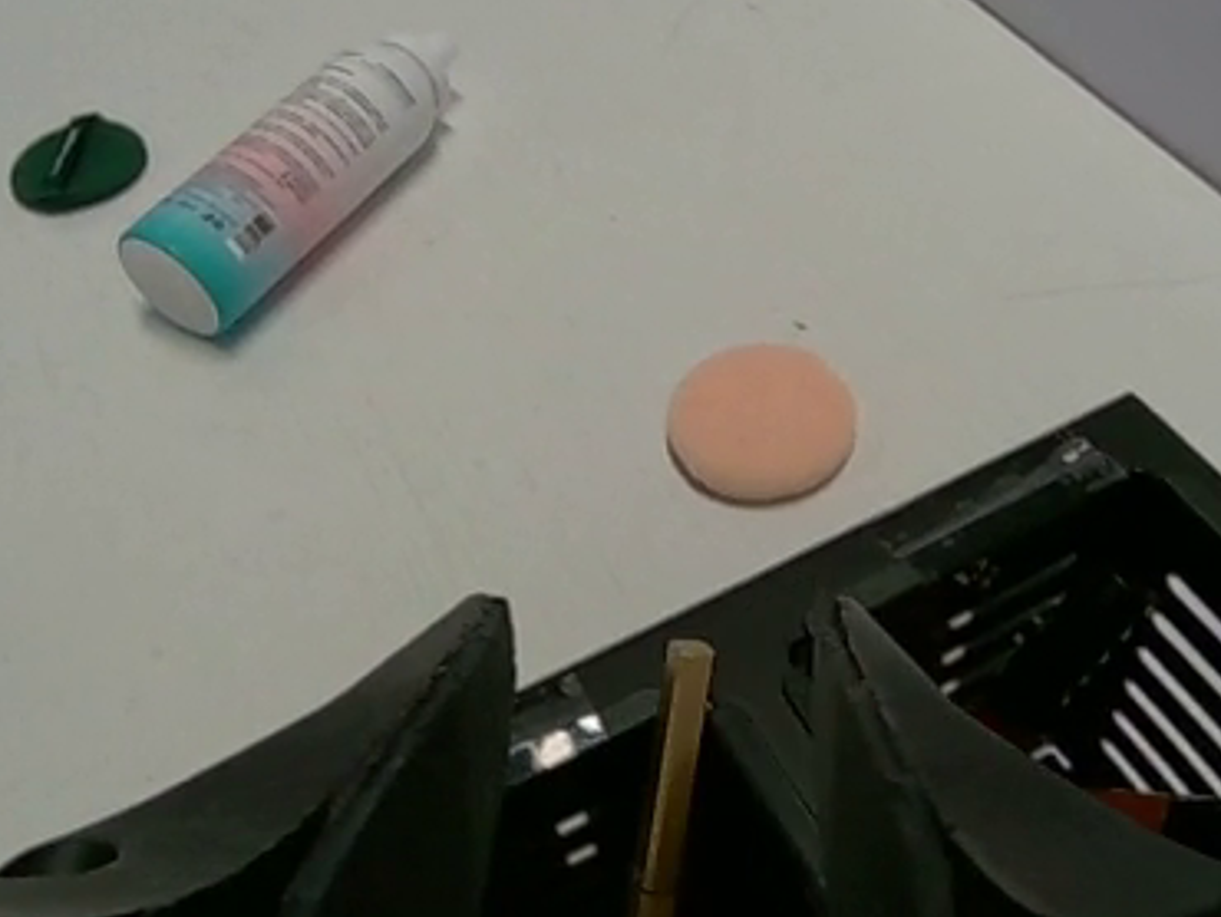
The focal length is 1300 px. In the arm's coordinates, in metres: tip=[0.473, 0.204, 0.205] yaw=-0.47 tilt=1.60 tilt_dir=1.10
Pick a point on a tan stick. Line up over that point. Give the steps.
Tan stick: pixel (688, 681)
Going straight down, the gripper lands at: (678, 889)
Offset right in the image ≈ 0.002 m
Offset up in the image ≈ 0.023 m
Image right, in the arm's axes = (cos(yaw), sin(yaw)) = (cos(-0.47), sin(-0.47)) = (0.892, -0.453)
Image up, in the arm's axes = (-sin(yaw), cos(yaw)) = (0.453, 0.892)
Move = offset right × image right + offset up × image up = 0.002 × (0.892, -0.453) + 0.023 × (0.453, 0.892) = (0.012, 0.020) m
Goal = tip + move = (0.473, 0.204) + (0.012, 0.020) = (0.485, 0.224) m
Distance to move = √(0.012² + 0.020²) = 0.023 m
Lined up before the move (within 0.02 m)? 0.023 ≥ 0.02, so no
